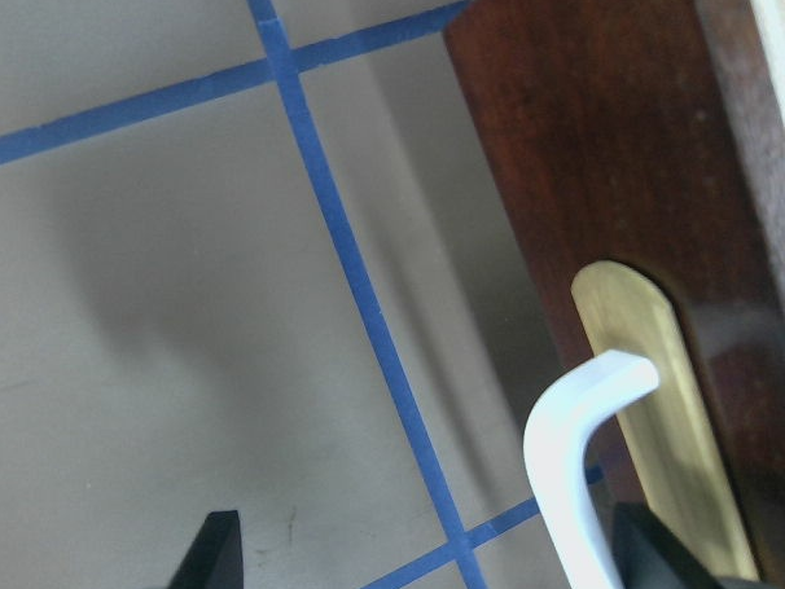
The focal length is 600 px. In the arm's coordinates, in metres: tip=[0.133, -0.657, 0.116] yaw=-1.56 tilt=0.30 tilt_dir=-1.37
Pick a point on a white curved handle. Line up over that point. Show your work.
White curved handle: pixel (613, 379)
Going straight down, the gripper lands at: (329, 418)
Error right in the picture ≈ 0.039 m
Error up in the picture ≈ 0.040 m
Picture right, in the arm's axes = (cos(yaw), sin(yaw)) = (cos(-1.56), sin(-1.56)) = (0.011, -1.000)
Picture up, in the arm's axes = (-sin(yaw), cos(yaw)) = (1.000, 0.011)
Move = error right × picture right + error up × picture up = 0.039 × (0.011, -1.000) + 0.040 × (1.000, 0.011) = (0.040, -0.039) m
New position = tip + move = (0.133, -0.657) + (0.040, -0.039) = (0.173, -0.696) m
Length of the move = √(0.040² + (-0.039)²) = 0.056 m
Lined up before the move (within 0.02 m)? 0.056 ≥ 0.02, so no
